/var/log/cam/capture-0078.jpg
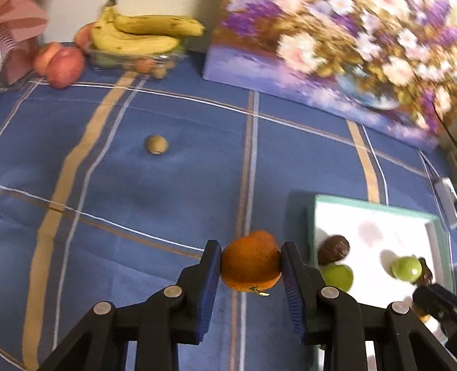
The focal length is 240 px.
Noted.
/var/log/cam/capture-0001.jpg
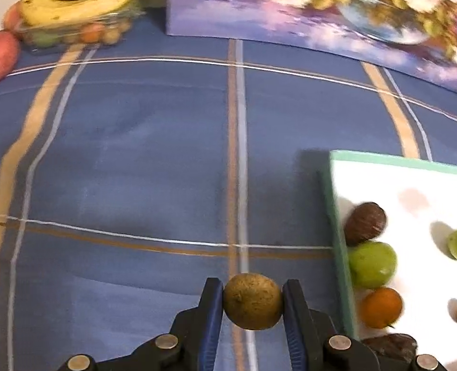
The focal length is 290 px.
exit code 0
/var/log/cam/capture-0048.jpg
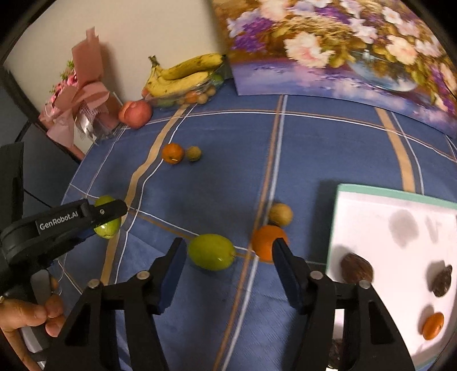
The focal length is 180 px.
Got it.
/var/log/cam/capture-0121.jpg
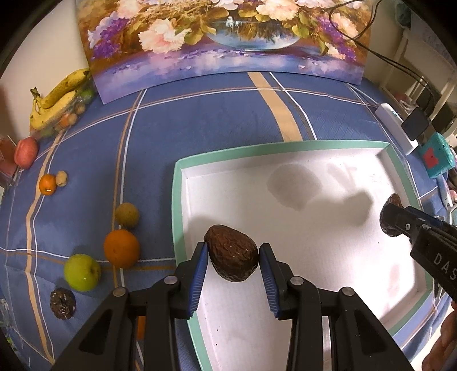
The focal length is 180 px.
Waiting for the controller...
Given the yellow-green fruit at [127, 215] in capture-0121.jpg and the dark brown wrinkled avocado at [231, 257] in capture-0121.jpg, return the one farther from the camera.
the yellow-green fruit
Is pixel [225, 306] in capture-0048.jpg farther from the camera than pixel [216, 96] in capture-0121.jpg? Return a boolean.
false
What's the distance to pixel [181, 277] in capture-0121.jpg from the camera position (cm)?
about 7.7 centimeters
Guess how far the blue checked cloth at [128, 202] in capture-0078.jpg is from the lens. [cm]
about 25.6 centimeters
